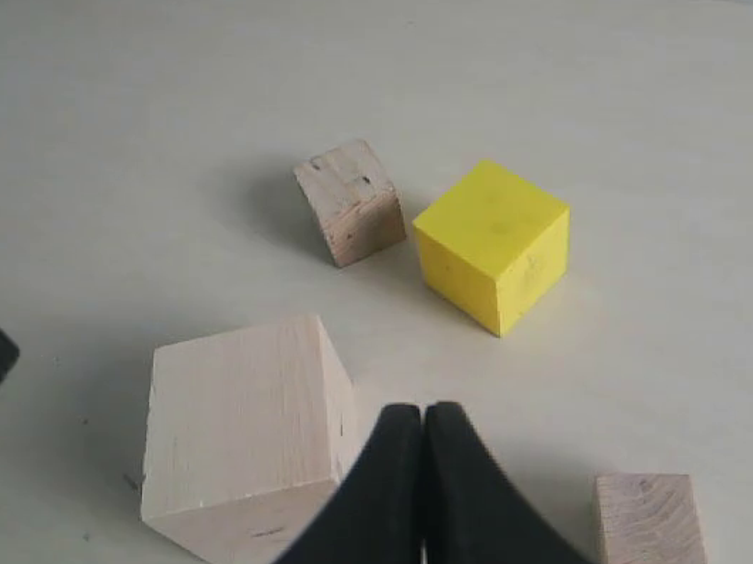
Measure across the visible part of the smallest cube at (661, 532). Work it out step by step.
Real size ~ 3.9 cm
Edge pixels: (600, 532), (701, 532)
Size in the image = 701 - 600 = 101 px
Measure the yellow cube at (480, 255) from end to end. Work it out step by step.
Real size ~ 8.5 cm
Edge pixels: (442, 295), (543, 191)
Size in the image = sqrt((543 - 442)**2 + (295 - 191)**2) = 145 px
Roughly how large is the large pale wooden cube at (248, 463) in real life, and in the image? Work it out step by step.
Real size ~ 11.2 cm
Edge pixels: (227, 332), (263, 554)
Size in the image = sqrt((263 - 227)**2 + (554 - 332)**2) = 225 px
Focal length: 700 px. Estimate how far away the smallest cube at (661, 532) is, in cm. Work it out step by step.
Depth = focal length * real size / size in the image = 700 * 3.9 / 101 = 27.0 cm
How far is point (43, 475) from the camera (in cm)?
39.1
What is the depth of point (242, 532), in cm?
31.8
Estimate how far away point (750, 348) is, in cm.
36.9
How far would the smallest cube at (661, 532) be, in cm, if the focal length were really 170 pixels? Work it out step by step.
Depth = focal length * real size / size in the image = 170 * 3.9 / 101 = 6.6 cm
